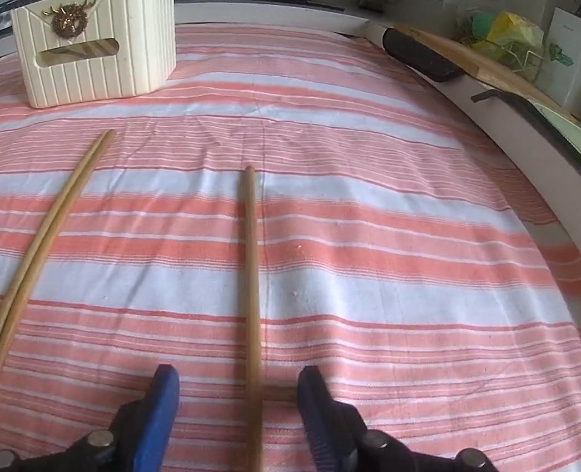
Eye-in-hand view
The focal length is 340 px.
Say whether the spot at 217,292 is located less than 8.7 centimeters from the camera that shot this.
No.
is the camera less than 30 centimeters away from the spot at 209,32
No.
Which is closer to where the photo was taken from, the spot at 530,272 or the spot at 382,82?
spot at 530,272
